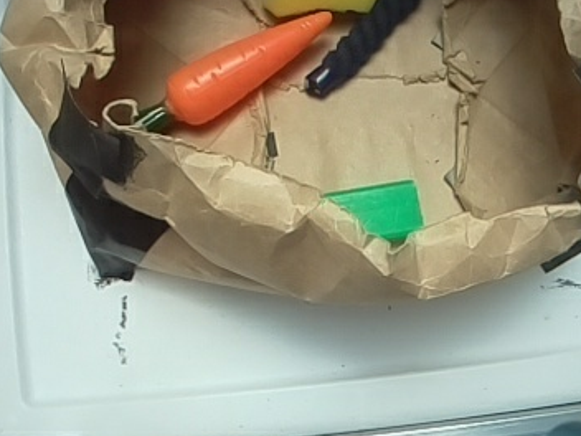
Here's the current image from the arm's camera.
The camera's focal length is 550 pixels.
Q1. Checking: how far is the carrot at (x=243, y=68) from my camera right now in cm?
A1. 28.9

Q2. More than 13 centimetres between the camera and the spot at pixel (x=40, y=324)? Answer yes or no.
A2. yes

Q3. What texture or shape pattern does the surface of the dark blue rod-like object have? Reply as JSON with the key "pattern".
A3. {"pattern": "twisted spiral ridges"}

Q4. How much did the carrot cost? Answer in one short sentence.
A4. The photo doesn't show what the carrot cost, so I can't tell.

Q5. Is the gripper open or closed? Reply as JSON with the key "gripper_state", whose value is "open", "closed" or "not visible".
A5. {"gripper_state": "not visible"}

